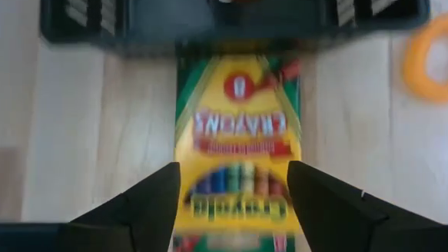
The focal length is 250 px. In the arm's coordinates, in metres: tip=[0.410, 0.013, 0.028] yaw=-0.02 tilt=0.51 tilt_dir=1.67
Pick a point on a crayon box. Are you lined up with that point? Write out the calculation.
Crayon box: pixel (237, 142)
Spot straight below the gripper: (236, 171)
Offset right in the image: about 0.001 m
Offset up in the image: about 0.016 m
Image right, in the arm's axes = (cos(yaw), sin(yaw)) = (cos(-0.02), sin(-0.02)) = (1.000, -0.020)
Image up, in the arm's axes = (-sin(yaw), cos(yaw)) = (0.020, 1.000)
Move = offset right * image right + offset up * image up = 0.001 * (1.000, -0.020) + 0.016 * (0.020, 1.000) = (0.001, 0.016) m
New position = tip + move = (0.410, 0.013) + (0.001, 0.016) = (0.411, 0.029) m
Distance to move = sqrt(0.001^2 + 0.016^2) = 0.016 m
Lined up (within 0.02 m)? 0.016 < 0.02, so yes
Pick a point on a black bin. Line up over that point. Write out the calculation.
Black bin: pixel (160, 19)
Spot straight below the gripper: (236, 171)
Offset right in the image: about -0.046 m
Offset up in the image: about 0.095 m
Image right, in the arm's axes = (cos(yaw), sin(yaw)) = (cos(-0.02), sin(-0.02)) = (1.000, -0.020)
Image up, in the arm's axes = (-sin(yaw), cos(yaw)) = (0.020, 1.000)
Move = offset right * image right + offset up * image up = -0.046 * (1.000, -0.020) + 0.095 * (0.020, 1.000) = (-0.044, 0.096) m
New position = tip + move = (0.410, 0.013) + (-0.044, 0.096) = (0.366, 0.109) m
Distance to move = sqrt((-0.044)^2 + 0.096^2) = 0.106 m
Lined up before moving (within 0.02 m)? 0.106 >= 0.02, so no
